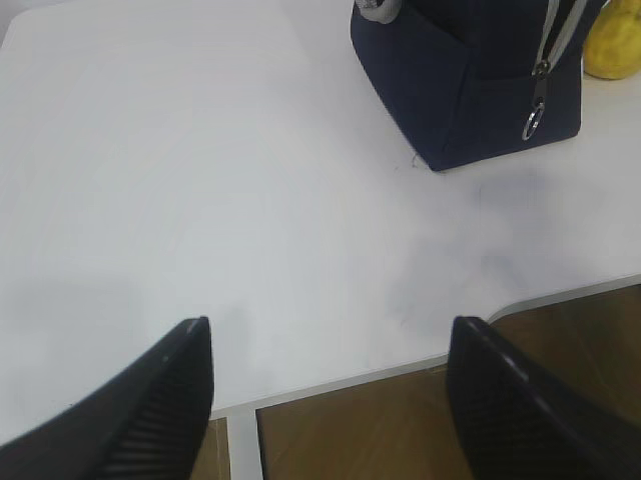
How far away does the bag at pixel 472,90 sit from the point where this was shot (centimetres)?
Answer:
35.3 cm
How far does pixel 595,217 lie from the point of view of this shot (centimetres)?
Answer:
39.2 cm
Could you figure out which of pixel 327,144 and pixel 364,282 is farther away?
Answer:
pixel 327,144
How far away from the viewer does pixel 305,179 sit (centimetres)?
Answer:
44.7 cm
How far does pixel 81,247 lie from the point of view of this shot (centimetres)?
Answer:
42.5 cm
